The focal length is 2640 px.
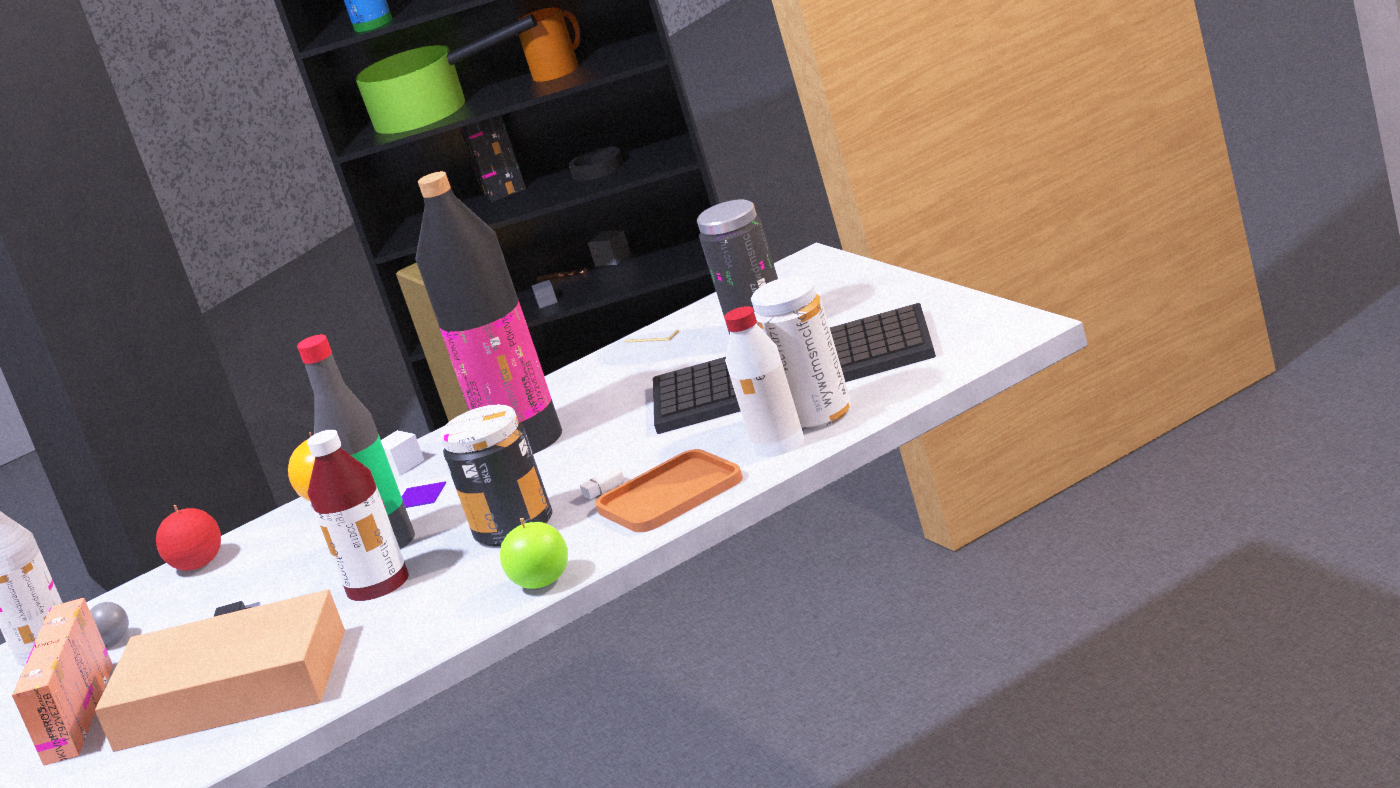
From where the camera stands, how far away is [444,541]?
104.78 inches

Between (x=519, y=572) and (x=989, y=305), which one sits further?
(x=989, y=305)

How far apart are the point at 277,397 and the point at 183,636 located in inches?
108.44

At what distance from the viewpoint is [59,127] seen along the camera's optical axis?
399.7cm

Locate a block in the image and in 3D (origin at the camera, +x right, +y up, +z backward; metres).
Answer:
[402, 451], at (-0.322, -0.062, -2.851)

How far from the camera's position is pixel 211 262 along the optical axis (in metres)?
5.884

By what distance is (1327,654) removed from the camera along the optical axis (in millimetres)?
3292

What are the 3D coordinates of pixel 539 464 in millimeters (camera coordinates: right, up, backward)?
(-169, -74, -2771)

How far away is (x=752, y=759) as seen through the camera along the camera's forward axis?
3459 mm

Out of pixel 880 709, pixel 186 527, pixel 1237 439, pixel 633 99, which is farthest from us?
pixel 633 99

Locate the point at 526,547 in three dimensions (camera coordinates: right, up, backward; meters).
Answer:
(-0.162, -0.144, -2.468)

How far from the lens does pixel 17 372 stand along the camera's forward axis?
438.9cm

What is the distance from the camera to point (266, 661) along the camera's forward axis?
241.3 centimetres

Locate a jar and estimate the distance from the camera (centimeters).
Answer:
[804, 349], 261.2 centimeters

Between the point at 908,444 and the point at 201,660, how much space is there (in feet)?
5.092

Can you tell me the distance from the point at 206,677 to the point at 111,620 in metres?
0.264

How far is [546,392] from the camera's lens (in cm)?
280.7

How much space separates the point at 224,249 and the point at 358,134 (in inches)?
55.51

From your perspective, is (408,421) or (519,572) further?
(408,421)
